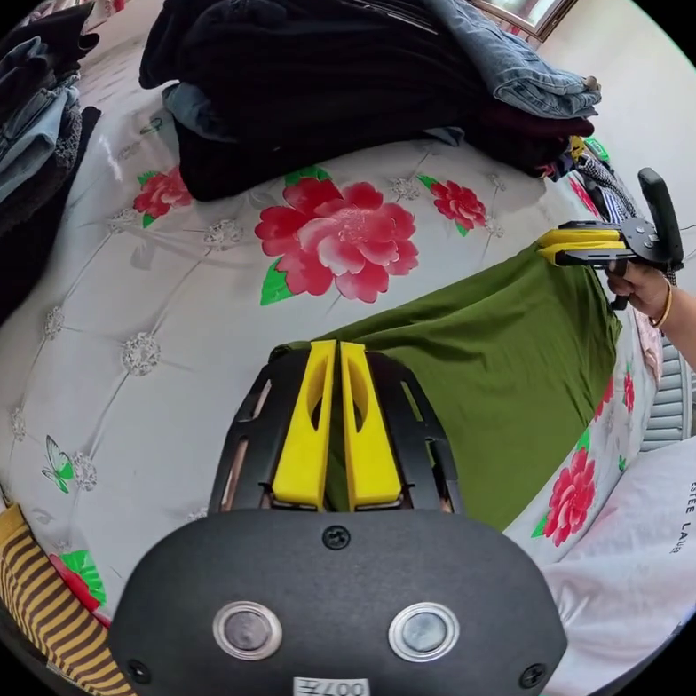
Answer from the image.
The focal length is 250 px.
dist pixel <225, 243> to pixel <447, 146>, in millimeters?
~376 millimetres
dist pixel <464, 550> to pixel <446, 306>, in millimeters?
~209 millimetres
dist pixel <201, 313> to pixel <452, 382>, in millimeters?
~221 millimetres
In terms of depth, which comes first from the camera: pixel <446, 306> or pixel <447, 146>?
pixel <446, 306>
For my depth test, please say which of pixel <225, 243> and pixel <354, 233> is the farther object.
pixel <354, 233>
